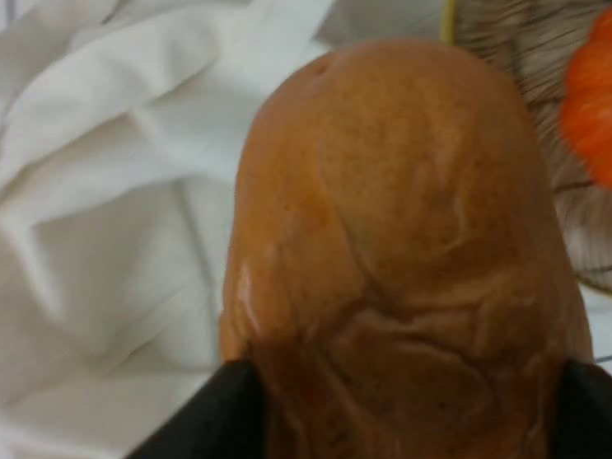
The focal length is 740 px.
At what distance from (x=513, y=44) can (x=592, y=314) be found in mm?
126

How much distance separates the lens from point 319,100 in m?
0.105

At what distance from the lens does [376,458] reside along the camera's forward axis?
96mm

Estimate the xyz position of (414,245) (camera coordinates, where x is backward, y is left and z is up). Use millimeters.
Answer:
(-97, -14, -2)

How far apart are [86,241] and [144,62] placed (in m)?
0.073

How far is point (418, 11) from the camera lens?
34.3 centimetres

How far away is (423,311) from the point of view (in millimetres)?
96

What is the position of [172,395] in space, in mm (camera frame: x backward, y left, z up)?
(-334, 58, -72)

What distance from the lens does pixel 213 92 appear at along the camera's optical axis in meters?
0.297

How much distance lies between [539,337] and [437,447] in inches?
0.79

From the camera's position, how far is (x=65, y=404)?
0.983 ft

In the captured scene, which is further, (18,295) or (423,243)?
(18,295)

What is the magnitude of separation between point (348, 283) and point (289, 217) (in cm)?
1.2

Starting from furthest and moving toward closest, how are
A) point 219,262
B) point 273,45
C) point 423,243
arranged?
point 219,262 → point 273,45 → point 423,243

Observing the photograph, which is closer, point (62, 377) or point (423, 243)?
point (423, 243)

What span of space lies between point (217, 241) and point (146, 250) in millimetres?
34

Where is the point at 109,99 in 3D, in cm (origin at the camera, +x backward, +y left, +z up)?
(-29.2, 7.3, 4.9)

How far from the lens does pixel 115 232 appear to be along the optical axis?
317mm

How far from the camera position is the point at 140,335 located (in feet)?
1.130

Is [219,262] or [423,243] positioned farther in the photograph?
[219,262]

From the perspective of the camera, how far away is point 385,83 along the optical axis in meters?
0.103

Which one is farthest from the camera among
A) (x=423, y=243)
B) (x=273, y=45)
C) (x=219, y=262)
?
(x=219, y=262)

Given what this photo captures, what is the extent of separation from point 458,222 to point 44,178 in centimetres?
22.5
